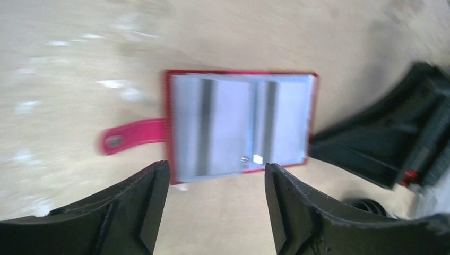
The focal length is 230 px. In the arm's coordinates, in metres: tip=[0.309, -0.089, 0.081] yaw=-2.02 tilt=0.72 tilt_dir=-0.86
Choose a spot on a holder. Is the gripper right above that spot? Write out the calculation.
Holder: pixel (169, 127)
Spot straight below the gripper: (197, 145)
Error right in the image ≈ -0.023 m
Error up in the image ≈ 0.015 m
Image right, in the arm's axes = (cos(yaw), sin(yaw)) = (cos(-2.02), sin(-2.02)) = (-0.434, -0.901)
Image up, in the arm's axes = (-sin(yaw), cos(yaw)) = (0.901, -0.434)
Move = error right * image right + error up * image up = -0.023 * (-0.434, -0.901) + 0.015 * (0.901, -0.434) = (0.023, 0.014) m
New position = tip + move = (0.309, -0.089) + (0.023, 0.014) = (0.332, -0.075) m
Distance to move = sqrt(0.023^2 + 0.014^2) = 0.027 m
Lined up (within 0.02 m)? 0.027 >= 0.02, so no
